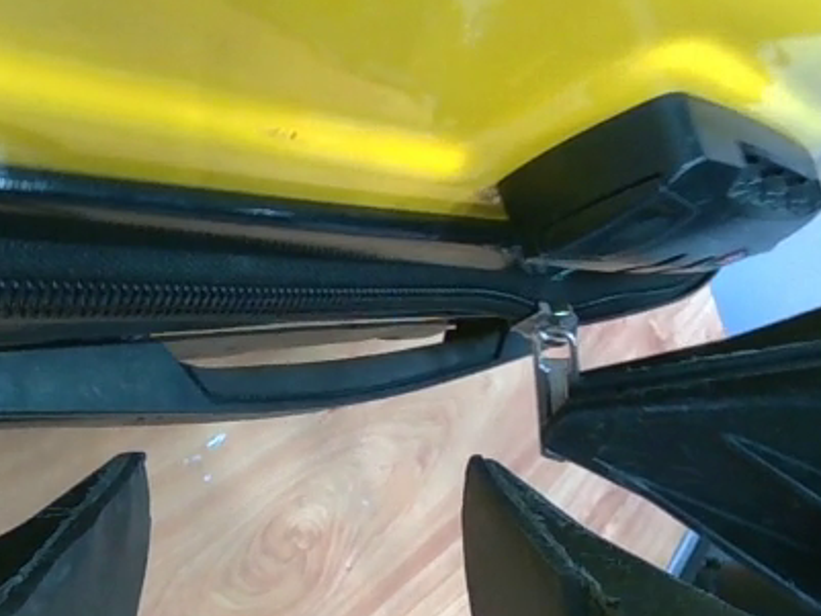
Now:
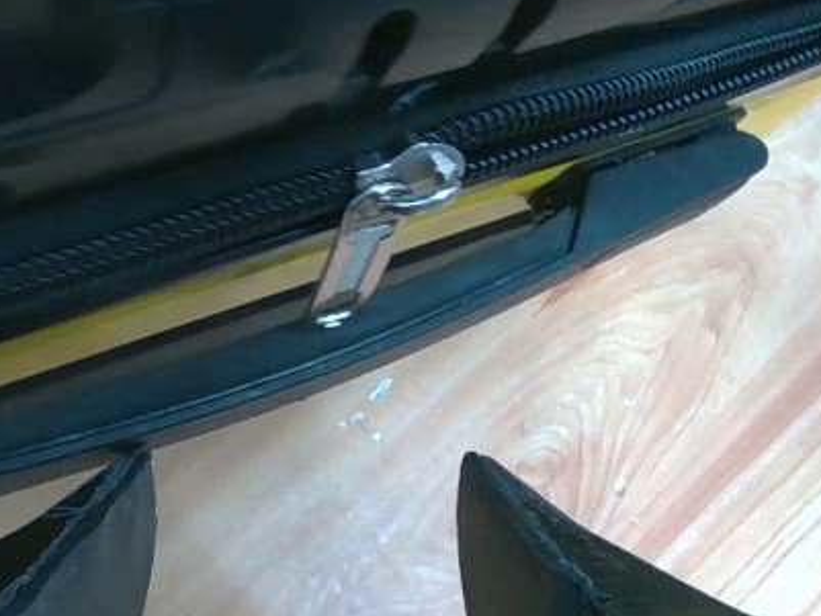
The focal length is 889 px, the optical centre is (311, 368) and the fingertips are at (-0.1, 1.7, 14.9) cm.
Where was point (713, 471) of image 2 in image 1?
[401, 569]
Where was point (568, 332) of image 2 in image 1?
[339, 437]
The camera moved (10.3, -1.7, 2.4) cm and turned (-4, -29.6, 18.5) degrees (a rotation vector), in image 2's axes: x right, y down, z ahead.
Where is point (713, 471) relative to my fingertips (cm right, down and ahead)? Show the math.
Same point in image 1: (401, 569)
Lens distortion: small
Without the rotation = (401, 569) rotated by (4, 29.6, -18.5) degrees = (998, 410)
Shift in x = 998 - 713 = 285 px
Pixels from centre = 998 - 311 = 687 px
Depth = (focal length * move right - pixels from centre * move ahead) / shift = (889 * 10.3 - 687 * 2.4) / 285 = (9156.7 - 1648.8) / 285 = 7507.9 / 285 = 26.3 cm
Right of the camera = (x - centre x) * depth / focal length = (713 - 311) * 26.3 / 889 = 11.9 cm
Down from the camera = (y - centre y) * depth / focal length = (471 - 368) * 26.3 / 889 = 3.0 cm
Offset = (right, down, depth) - fingertips = (11.9, 3.0, 26.3) - (-0.1, 1.7, 14.9) = (12.0, 1.3, 11.4) cm
Is that point where the fingertips would close? no
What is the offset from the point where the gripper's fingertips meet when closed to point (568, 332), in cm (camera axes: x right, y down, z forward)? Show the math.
Same point in image 1: (339, 437)
Lens distortion: small
Without the rotation = (339, 437) rotated by (4, 29.6, -18.5) degrees = (859, 283)
Shift in x = 859 - 568 = 291 px
Pixels from centre = 859 - 311 = 548 px
Depth = (focal length * move right - pixels from centre * move ahead) / shift = (889 * 10.3 - 548 * 2.4) / 291 = (9156.7 - 1315.2) / 291 = 7841.5 / 291 = 26.9 cm
Right of the camera = (x - centre x) * depth / focal length = (568 - 311) * 26.9 / 889 = 7.8 cm
Down from the camera = (y - centre y) * depth / focal length = (332 - 368) * 26.9 / 889 = -1.1 cm
Offset = (right, down, depth) - fingertips = (7.8, -1.1, 26.9) - (-0.1, 1.7, 14.9) = (7.9, -2.8, 12.0) cm
Is that point where the fingertips would close? no
